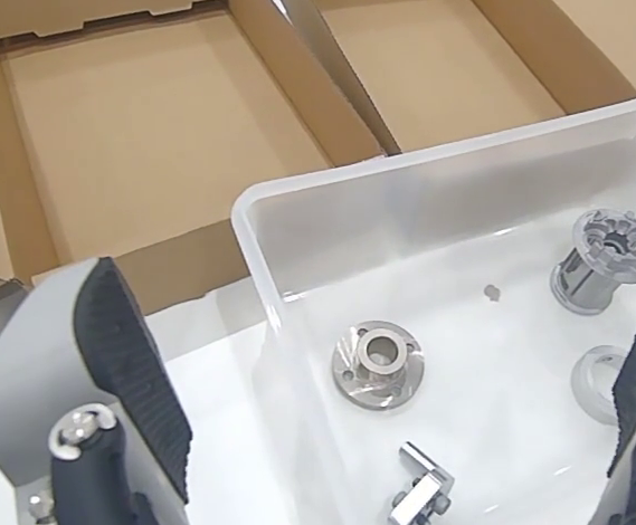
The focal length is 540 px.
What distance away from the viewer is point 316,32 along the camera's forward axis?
0.440 metres

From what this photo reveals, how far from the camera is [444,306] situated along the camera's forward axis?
0.358 metres

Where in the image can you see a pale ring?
(600,376)

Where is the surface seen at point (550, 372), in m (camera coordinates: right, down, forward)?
(0.150, 0.071, 0.333)

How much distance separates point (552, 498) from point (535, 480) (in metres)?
0.013

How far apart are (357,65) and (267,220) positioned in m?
0.258

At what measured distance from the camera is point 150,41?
487 millimetres

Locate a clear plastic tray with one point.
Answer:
(276, 220)

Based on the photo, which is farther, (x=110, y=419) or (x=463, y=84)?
(x=463, y=84)

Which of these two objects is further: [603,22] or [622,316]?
[603,22]

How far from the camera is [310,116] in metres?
0.423

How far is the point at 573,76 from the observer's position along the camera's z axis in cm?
45.4

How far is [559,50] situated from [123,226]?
0.394m

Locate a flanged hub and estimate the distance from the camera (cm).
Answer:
(379,364), 32.9 cm

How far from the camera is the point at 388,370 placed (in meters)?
0.309

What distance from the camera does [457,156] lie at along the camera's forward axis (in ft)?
1.037

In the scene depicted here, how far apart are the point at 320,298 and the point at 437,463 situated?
12.7cm

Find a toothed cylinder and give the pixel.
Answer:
(605, 258)

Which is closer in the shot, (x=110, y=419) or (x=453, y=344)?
(x=110, y=419)

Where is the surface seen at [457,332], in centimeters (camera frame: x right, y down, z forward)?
(9.2, 4.6, 34.8)

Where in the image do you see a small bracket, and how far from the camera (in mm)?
(417, 505), 269 mm

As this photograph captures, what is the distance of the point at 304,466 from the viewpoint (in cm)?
29.8
